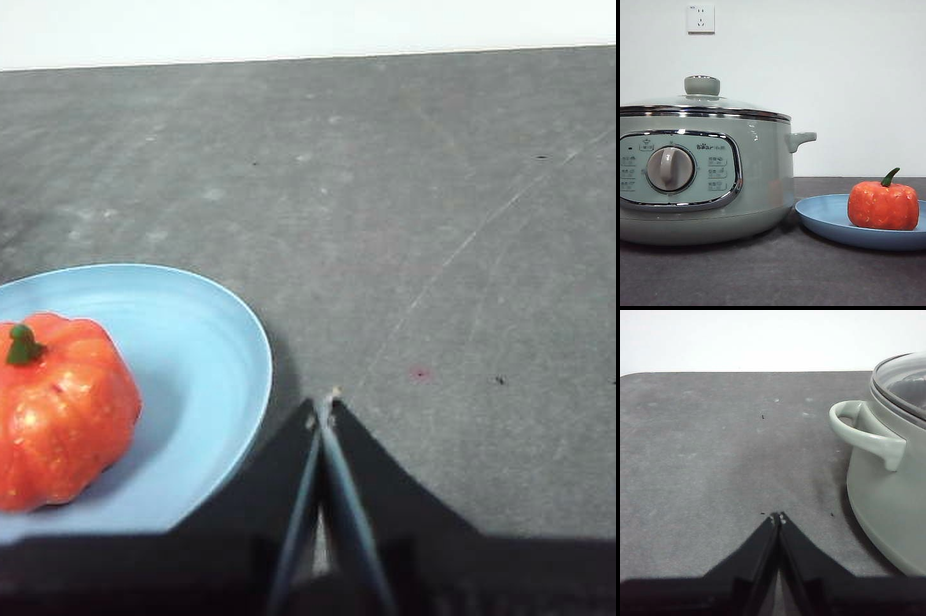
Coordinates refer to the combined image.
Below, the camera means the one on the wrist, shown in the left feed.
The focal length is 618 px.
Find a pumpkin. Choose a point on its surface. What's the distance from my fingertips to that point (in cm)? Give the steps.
Where the fingertips would meet: pixel (321, 414), depth ≈ 13.4 cm
Pumpkin: pixel (31, 410), depth ≈ 22.3 cm
Ahead = object depth - fingertip depth = 22.3 - 13.4 = 8.9 cm
Right of the fingertips ≈ -10.4 cm
Down from the fingertips ≈ 1.5 cm
Distance = √(ahead² + right² + down²) = √(8.9² + (-10.4)² + 1.5²) = 13.8 cm
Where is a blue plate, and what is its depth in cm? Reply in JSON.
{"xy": [208, 366], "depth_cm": 30.8}
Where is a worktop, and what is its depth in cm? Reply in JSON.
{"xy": [531, 242], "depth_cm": 38.1}
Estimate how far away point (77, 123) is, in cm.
60.4
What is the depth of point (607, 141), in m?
0.487
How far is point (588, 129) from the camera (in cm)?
50.6
